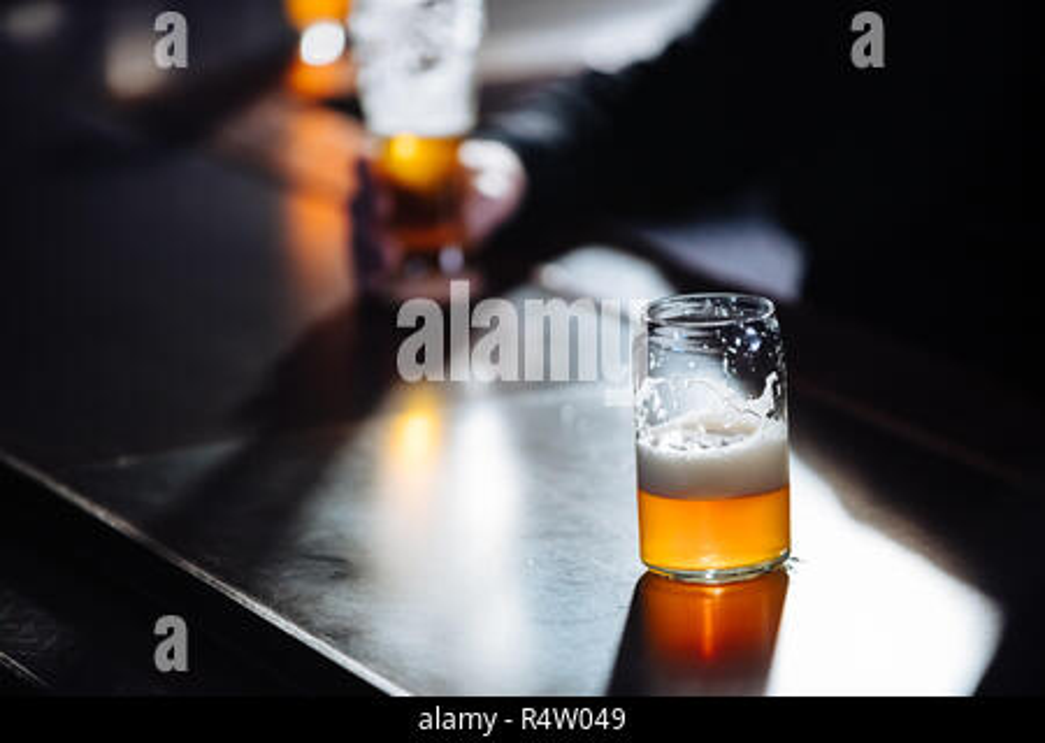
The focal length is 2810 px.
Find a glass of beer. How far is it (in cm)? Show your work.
Pixel: (711, 437)
Edge pixels: (709, 296), (714, 581)
Size in pixels = √((714 − 709)² + (581 − 296)²) = 285 px
Real size ≈ 12.8 cm
Depth = focal length × real size ÷ size in pixels = 2810 × 12.8 ÷ 285 = 126.2 cm
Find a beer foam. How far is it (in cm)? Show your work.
Pixel: (714, 456)
Edge pixels: (637, 460), (786, 451)
Size in pixels = √((786 − 637)² + (460 − 451)²) = 149 px
Real size ≈ 6.6 cm
Depth = focal length × real size ÷ size in pixels = 2810 × 6.6 ÷ 149 = 124.5 cm
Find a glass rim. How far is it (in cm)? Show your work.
Pixel: (718, 300)
Edge pixels: (644, 314), (774, 307)
Size in pixels = √((774 − 644)² + (314 − 307)²) = 130 px
Real size ≈ 6.0 cm
Depth = focal length × real size ÷ size in pixels = 2810 × 6.0 ÷ 130 = 129.7 cm
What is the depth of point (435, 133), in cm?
191.2
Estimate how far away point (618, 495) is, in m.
1.398
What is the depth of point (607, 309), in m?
1.783
